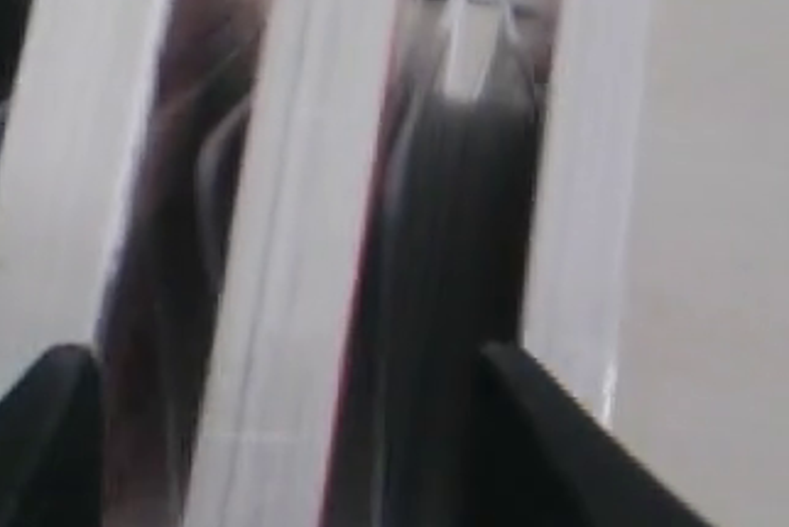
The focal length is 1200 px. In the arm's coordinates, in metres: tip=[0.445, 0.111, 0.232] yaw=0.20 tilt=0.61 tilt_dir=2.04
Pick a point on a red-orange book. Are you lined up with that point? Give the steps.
Red-orange book: at (336, 187)
Spot straight below the gripper: (330, 425)
Gap right in the picture ≈ 0.001 m
Gap up in the picture ≈ 0.029 m
Picture right, in the arm's axes = (cos(yaw), sin(yaw)) = (cos(0.20), sin(0.20)) = (0.980, 0.199)
Picture up, in the arm's axes = (-sin(yaw), cos(yaw)) = (-0.199, 0.980)
Move = gap right · picture right + gap up · picture up = 0.001 · (0.980, 0.199) + 0.029 · (-0.199, 0.980) = (-0.005, 0.029) m
Target = tip + move = (0.445, 0.111) + (-0.005, 0.029) = (0.440, 0.140) m
Distance to move = √((-0.005)² + 0.029²) = 0.029 m
Lined up (within 0.02 m)? 0.029 ≥ 0.02, so no
